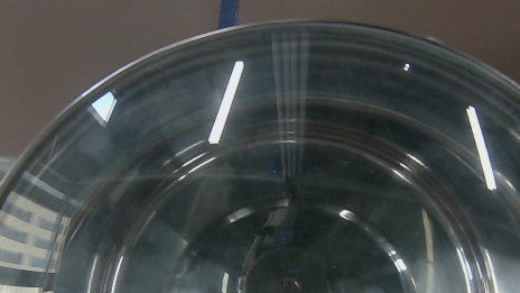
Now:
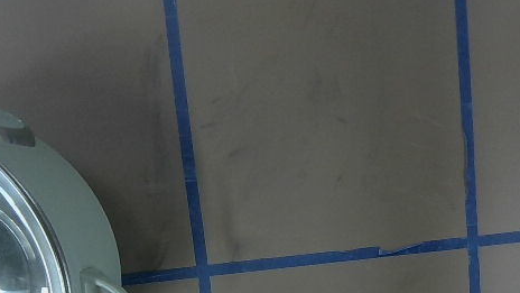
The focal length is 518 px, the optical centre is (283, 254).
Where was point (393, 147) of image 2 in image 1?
out of view
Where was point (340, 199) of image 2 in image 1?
out of view
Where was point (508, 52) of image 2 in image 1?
out of view
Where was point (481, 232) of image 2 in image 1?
out of view
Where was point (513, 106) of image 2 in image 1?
out of view
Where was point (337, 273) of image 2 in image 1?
out of view
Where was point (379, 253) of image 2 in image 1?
out of view
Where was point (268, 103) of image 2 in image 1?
out of view
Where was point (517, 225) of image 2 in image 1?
out of view
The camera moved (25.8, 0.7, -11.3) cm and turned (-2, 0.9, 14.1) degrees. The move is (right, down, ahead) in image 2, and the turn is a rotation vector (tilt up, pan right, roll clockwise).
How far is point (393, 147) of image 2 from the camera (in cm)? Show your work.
In image 1: out of view, so can't triangulate
Estimated depth ≈ 43.7 cm
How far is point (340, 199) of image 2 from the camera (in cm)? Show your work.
In image 1: out of view, so can't triangulate
Estimated depth ≈ 44.0 cm
